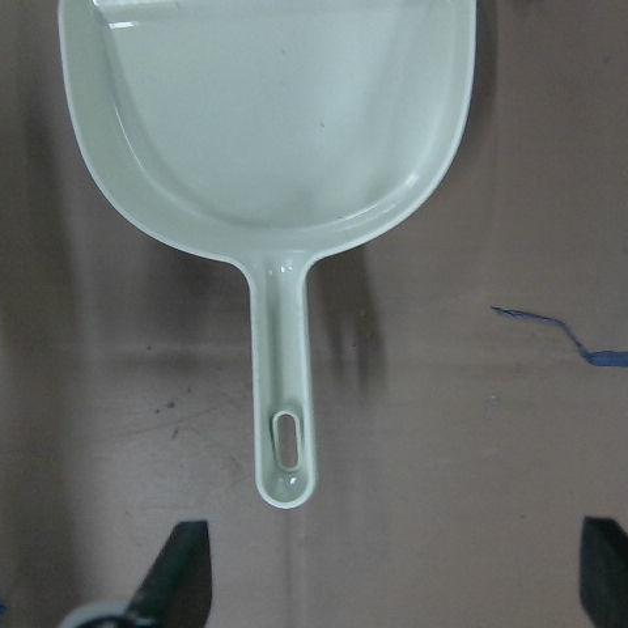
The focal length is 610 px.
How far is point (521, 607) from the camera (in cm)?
42.0
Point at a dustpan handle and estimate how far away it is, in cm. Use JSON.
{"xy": [283, 406], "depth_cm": 32.1}
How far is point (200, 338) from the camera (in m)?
0.397
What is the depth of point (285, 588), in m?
0.424
